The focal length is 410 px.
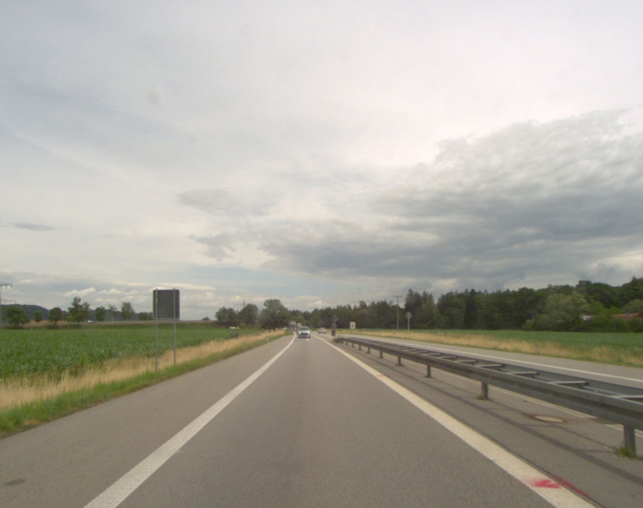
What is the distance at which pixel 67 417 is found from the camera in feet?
24.2

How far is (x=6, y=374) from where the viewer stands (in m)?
18.0

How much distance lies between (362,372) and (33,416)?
32.5 feet

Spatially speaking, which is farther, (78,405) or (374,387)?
(374,387)

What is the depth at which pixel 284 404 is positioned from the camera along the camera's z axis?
8647mm

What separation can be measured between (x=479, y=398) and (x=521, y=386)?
2522mm

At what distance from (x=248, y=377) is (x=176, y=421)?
21.0ft

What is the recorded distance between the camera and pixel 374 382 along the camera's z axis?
11.5 meters

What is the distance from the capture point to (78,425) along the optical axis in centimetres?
696

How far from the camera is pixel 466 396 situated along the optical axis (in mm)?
9819

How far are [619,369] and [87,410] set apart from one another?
59.0ft

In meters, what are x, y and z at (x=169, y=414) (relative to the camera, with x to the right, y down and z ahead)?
(-3.07, 3.22, 7.76)

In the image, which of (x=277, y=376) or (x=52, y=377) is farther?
(x=52, y=377)

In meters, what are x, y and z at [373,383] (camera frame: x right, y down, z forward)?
(1.52, 3.77, 11.59)

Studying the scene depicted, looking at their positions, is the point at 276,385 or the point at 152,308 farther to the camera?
the point at 152,308

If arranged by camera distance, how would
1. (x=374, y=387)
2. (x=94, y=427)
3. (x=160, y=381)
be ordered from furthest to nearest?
(x=160, y=381) > (x=374, y=387) > (x=94, y=427)

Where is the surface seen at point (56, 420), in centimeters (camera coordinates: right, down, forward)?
(-497, 307, 711)

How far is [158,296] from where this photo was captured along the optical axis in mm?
17484

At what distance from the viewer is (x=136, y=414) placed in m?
7.84

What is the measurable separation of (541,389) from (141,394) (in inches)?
374

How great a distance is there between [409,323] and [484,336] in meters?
21.0

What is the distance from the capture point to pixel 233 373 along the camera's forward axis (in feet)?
49.5

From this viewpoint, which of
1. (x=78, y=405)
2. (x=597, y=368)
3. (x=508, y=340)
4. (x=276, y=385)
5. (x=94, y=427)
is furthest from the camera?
(x=508, y=340)
